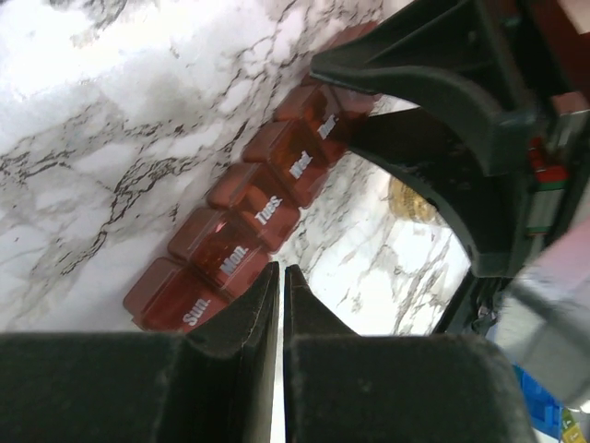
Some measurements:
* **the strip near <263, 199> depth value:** 6 inches
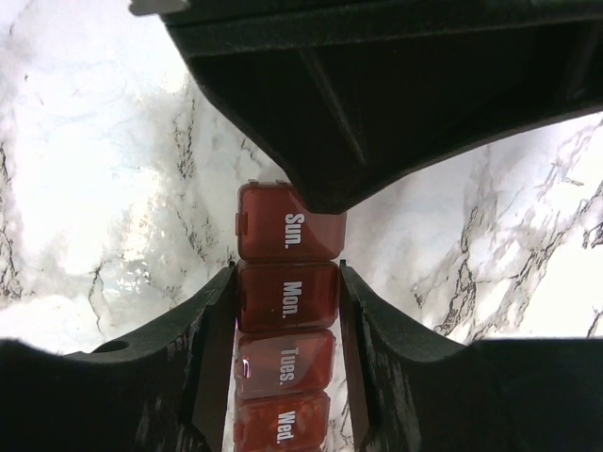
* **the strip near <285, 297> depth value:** 5 inches
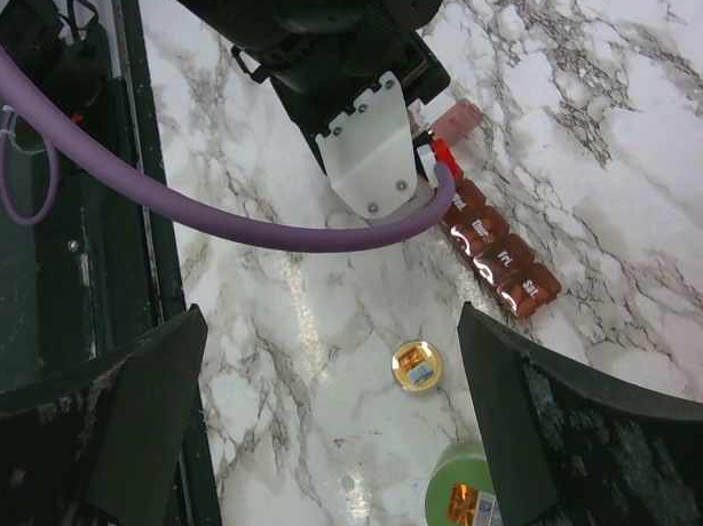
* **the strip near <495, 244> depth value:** 13 inches
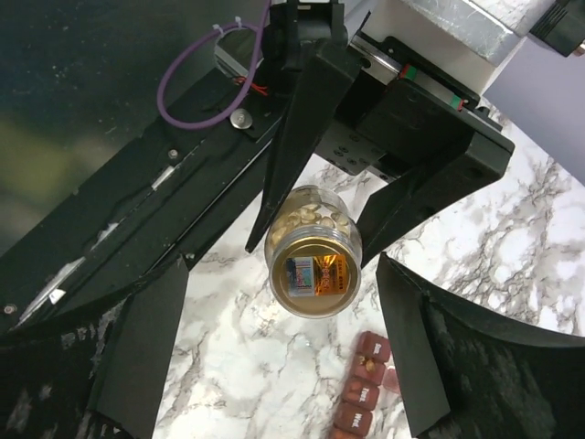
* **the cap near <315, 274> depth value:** 6 inches
